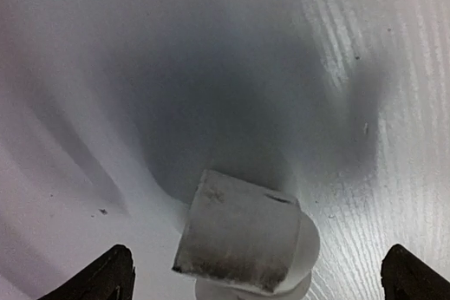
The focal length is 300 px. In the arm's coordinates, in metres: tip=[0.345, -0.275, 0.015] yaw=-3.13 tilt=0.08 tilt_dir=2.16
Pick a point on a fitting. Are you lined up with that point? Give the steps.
Fitting: pixel (246, 253)
Spot straight below the gripper: (261, 263)
Gap right in the picture: about -0.004 m
Gap up in the picture: about 0.024 m
Picture right, in the arm's axes = (cos(yaw), sin(yaw)) = (cos(-3.13), sin(-3.13)) = (-1.000, -0.012)
Picture up, in the arm's axes = (-sin(yaw), cos(yaw)) = (0.012, -1.000)
Move = gap right * picture right + gap up * picture up = -0.004 * (-1.000, -0.012) + 0.024 * (0.012, -1.000) = (0.004, -0.024) m
Goal = tip + move = (0.345, -0.275) + (0.004, -0.024) = (0.349, -0.299) m
Length of the move = sqrt(0.004^2 + (-0.024)^2) = 0.024 m
Lined up (within 0.02 m)? 0.024 >= 0.02, so no
